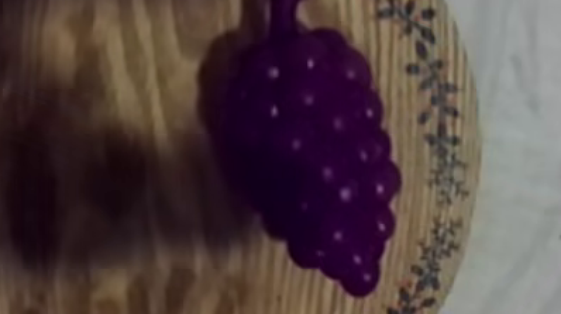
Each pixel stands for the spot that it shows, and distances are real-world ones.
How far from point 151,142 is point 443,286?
0.599ft

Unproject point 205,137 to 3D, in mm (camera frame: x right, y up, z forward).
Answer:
(-35, 9, 255)

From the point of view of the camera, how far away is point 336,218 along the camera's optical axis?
0.266 metres

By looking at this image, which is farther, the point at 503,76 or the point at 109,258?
the point at 503,76

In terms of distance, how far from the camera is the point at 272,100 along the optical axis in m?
0.252

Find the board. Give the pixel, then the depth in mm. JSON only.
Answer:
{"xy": [58, 120], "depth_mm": 236}

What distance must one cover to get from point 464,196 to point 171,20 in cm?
18.4

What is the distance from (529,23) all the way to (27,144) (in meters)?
0.286

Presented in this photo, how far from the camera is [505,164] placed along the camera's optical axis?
0.996ft

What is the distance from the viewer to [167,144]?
0.251m

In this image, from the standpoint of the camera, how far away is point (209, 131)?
0.255m

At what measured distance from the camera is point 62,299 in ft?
0.820

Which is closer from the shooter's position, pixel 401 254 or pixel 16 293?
pixel 16 293

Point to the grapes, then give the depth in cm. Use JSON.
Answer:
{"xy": [310, 140], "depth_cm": 25.7}

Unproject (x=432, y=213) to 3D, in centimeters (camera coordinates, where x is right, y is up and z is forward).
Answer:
(8.3, -3.0, 29.1)

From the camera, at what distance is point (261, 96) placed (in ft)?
0.823

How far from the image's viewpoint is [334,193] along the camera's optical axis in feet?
0.862

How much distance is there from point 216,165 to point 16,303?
12.4 centimetres
